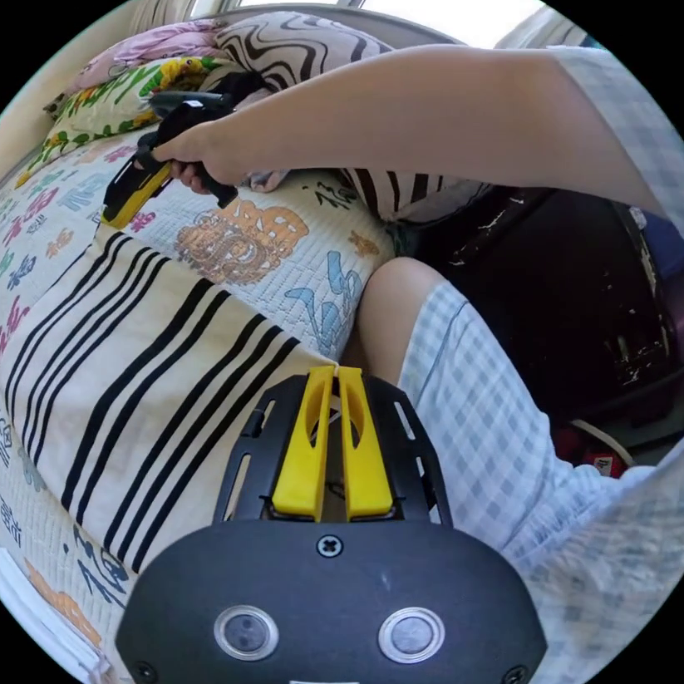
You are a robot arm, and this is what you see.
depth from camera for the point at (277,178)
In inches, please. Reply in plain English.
The point at (277,178) is at a depth of 14.3 inches.
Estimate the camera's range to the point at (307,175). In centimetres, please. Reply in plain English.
In this image, the depth of the point at (307,175) is roughly 40.9 centimetres.
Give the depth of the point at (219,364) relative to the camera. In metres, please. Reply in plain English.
From the lens, the point at (219,364) is about 0.205 metres away.
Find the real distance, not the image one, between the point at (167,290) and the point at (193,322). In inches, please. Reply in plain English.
The distance of the point at (167,290) from the point at (193,322) is about 2.2 inches.
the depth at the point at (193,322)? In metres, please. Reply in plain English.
The point at (193,322) has a depth from the camera of 0.213 metres.
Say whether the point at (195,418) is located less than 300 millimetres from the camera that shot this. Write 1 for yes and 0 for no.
1
